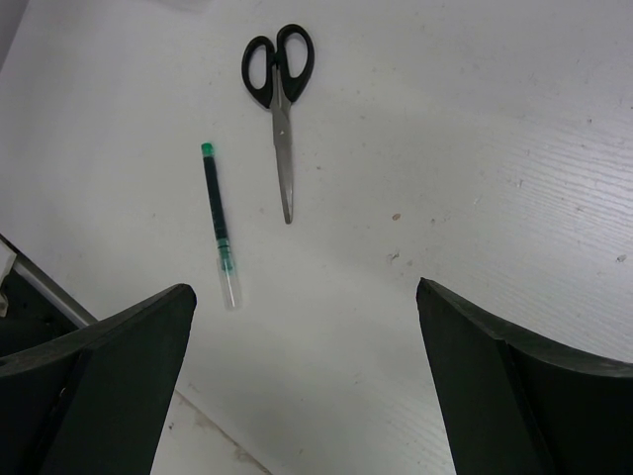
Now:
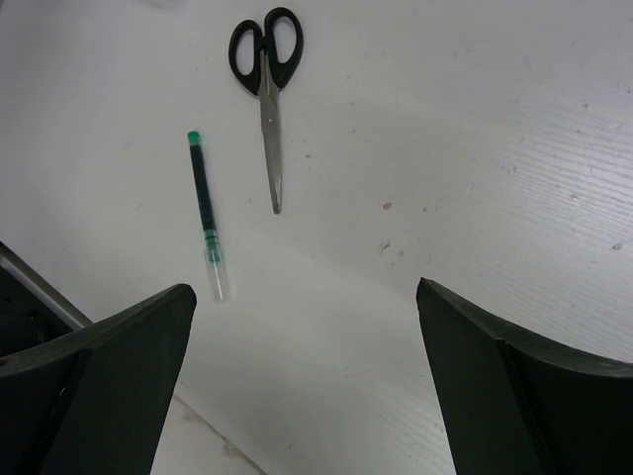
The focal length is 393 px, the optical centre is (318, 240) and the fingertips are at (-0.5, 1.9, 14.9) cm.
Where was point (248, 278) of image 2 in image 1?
[260, 286]
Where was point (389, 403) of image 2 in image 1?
[397, 409]
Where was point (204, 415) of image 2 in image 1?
[215, 420]
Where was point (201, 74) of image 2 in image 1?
[214, 88]
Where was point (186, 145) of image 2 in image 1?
[199, 157]
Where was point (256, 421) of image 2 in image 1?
[266, 426]
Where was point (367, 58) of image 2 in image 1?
[376, 74]
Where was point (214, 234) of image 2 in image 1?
[227, 243]
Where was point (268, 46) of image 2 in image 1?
[280, 61]
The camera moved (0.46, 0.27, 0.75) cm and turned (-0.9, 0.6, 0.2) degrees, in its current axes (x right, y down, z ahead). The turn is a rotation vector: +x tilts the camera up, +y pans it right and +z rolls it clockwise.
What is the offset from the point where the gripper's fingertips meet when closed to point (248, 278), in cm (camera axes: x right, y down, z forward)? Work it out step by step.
Same point in image 1: (260, 286)
Lens distortion: small
Without the rotation = (260, 286) rotated by (0.9, -0.6, -0.2) degrees = (256, 280)
Shift in x = 256 − 248 = 8 px, too small to triangulate
Depth by eye ≈ 29.6 cm
Right of the camera = (x − centre x) × depth / focal length = (248 − 318) × 29.6 / 393 = -5.3 cm
Down from the camera = (y − centre y) × depth / focal length = (278 − 240) × 29.6 / 393 = 2.9 cm
Offset = (right, down, depth) − fingertips = (-5.3, 2.9, 29.6) − (-0.5, 1.9, 14.9) = (-4.8, 1.0, 14.7) cm
If I closed now, would that point be between the fingertips? no
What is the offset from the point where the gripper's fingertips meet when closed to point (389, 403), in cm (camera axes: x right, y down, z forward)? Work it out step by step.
Same point in image 1: (397, 409)
Lens distortion: small
Without the rotation = (397, 409) rotated by (0.9, -0.6, -0.2) degrees = (393, 401)
Shift in x = 393 − 389 = 4 px, too small to triangulate
Depth by eye ≈ 24.9 cm
Right of the camera = (x − centre x) × depth / focal length = (389 − 318) × 24.9 / 393 = 4.5 cm
Down from the camera = (y − centre y) × depth / focal length = (403 − 240) × 24.9 / 393 = 10.3 cm
Offset = (right, down, depth) − fingertips = (4.5, 10.3, 24.9) − (-0.5, 1.9, 14.9) = (5.0, 8.4, 10.0) cm
If I closed now, would that point be between the fingertips? no
